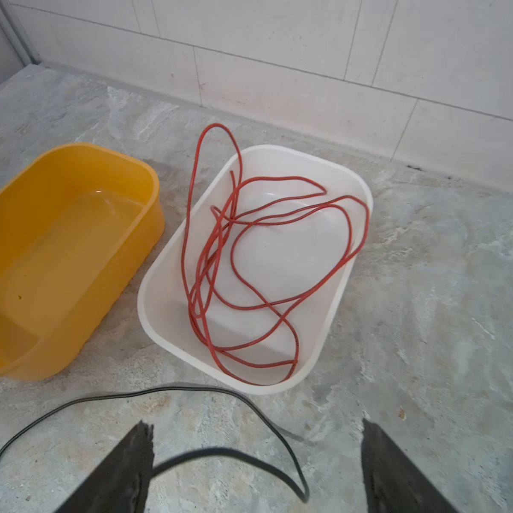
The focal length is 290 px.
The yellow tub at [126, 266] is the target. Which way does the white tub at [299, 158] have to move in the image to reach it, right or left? Left
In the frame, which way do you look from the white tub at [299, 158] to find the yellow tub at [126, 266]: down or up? Down
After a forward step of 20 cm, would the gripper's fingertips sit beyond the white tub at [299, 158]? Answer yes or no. No
